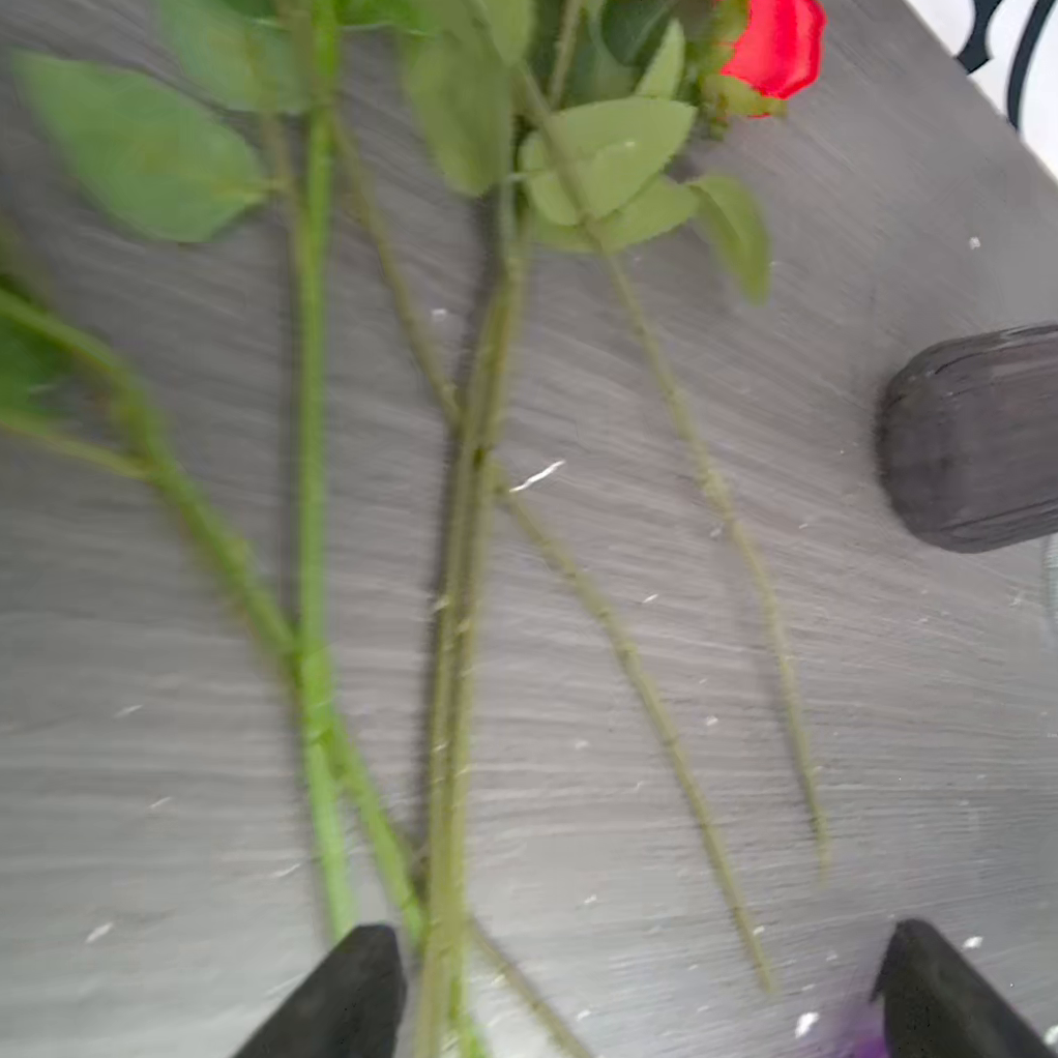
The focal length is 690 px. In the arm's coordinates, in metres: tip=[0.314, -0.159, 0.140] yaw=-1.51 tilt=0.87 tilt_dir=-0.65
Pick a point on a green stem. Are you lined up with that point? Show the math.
Green stem: pixel (542, 538)
Where the gripper would land if it went straight down: (355, 827)
Offset right in the image: about 0.056 m
Offset up in the image: about 0.082 m
Image right, in the arm's axes = (cos(yaw), sin(yaw)) = (cos(-1.51), sin(-1.51)) = (0.061, -0.998)
Image up, in the arm's axes = (-sin(yaw), cos(yaw)) = (0.998, 0.061)
Move = offset right * image right + offset up * image up = 0.056 * (0.061, -0.998) + 0.082 * (0.998, 0.061) = (0.085, -0.051) m
Goal = tip + move = (0.314, -0.159) + (0.085, -0.051) = (0.399, -0.210) m
Distance to move = sqrt(0.085^2 + (-0.051)^2) = 0.099 m
Lined up (within 0.02 m)? 0.099 >= 0.02, so no
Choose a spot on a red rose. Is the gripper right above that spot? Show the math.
Red rose: pixel (777, 56)
Where the gripper would land if it went straight down: (355, 827)
Offset right in the image: about 0.119 m
Offset up in the image: about 0.250 m
Image right, in the arm's axes = (cos(yaw), sin(yaw)) = (cos(-1.51), sin(-1.51)) = (0.061, -0.998)
Image up, in the arm's axes = (-sin(yaw), cos(yaw)) = (0.998, 0.061)
Move = offset right * image right + offset up * image up = 0.119 * (0.061, -0.998) + 0.250 * (0.998, 0.061) = (0.257, -0.104) m
Goal = tip + move = (0.314, -0.159) + (0.257, -0.104) = (0.571, -0.263) m
Distance to move = sqrt(0.257^2 + (-0.104)^2) = 0.277 m
Lined up (within 0.02 m)? 0.277 >= 0.02, so no
